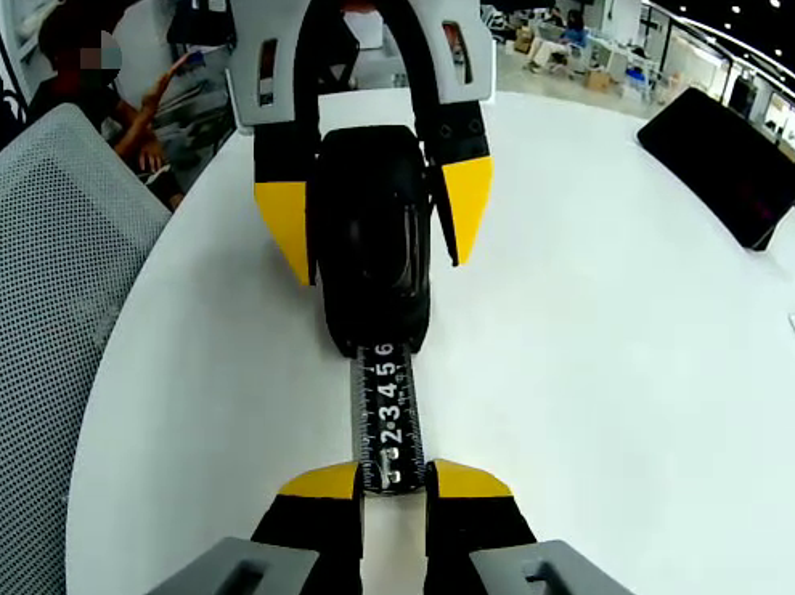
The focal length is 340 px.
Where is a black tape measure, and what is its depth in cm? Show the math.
Location: (383, 369)
Endpoints: (358, 423), (419, 415)
Size in the image = sqrt((419 - 358)^2 + (423 - 415)^2) = 62 px
Physical size ≈ 2.4 cm
Depth = focal length * physical size / size in the image = 340 * 2.4 / 62 = 13.2 cm
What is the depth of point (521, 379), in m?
0.149
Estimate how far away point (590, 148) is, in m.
0.307
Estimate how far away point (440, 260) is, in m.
0.198
